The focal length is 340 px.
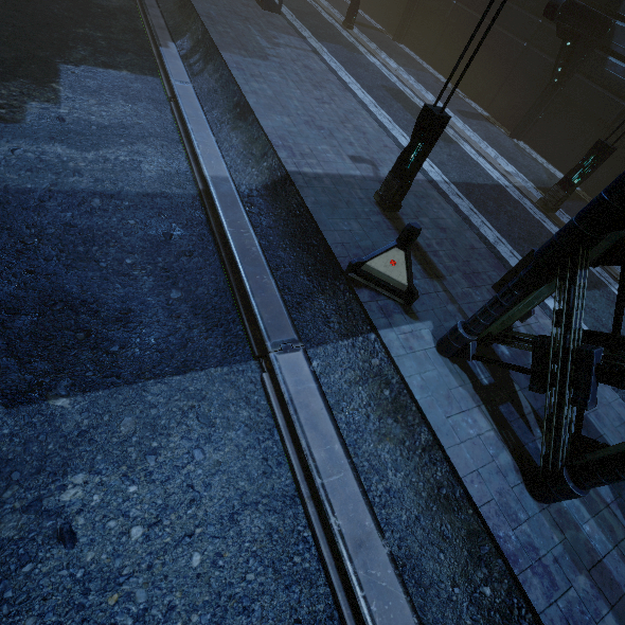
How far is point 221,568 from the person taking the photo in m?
4.43

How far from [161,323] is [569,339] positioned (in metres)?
6.53

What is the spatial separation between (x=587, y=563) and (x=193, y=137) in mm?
11693

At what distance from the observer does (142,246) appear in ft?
23.7

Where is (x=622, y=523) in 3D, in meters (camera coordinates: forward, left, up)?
(5.51, -4.92, -3.36)

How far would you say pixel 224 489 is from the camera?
4.97 metres

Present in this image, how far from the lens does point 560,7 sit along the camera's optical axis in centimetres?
1244

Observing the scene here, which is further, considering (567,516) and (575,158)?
(575,158)

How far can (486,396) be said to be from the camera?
20.5 ft

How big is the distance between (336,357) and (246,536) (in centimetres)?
328

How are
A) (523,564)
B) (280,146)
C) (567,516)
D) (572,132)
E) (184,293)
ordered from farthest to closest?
(572,132), (280,146), (184,293), (567,516), (523,564)

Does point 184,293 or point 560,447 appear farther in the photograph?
point 184,293

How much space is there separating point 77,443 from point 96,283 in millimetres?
2998

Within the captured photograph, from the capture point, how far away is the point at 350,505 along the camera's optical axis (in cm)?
470

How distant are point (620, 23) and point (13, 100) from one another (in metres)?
21.6

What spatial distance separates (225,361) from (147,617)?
352 centimetres

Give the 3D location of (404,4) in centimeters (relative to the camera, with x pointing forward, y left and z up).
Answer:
(2308, -616, 2080)

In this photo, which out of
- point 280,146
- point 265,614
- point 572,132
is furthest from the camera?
point 572,132

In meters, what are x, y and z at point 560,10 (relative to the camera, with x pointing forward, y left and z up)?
(12.57, -9.03, 11.02)

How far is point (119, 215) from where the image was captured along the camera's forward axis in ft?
24.7

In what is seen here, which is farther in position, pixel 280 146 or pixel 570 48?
pixel 570 48

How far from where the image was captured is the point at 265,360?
6.30 metres

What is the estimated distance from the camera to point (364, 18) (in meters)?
24.9
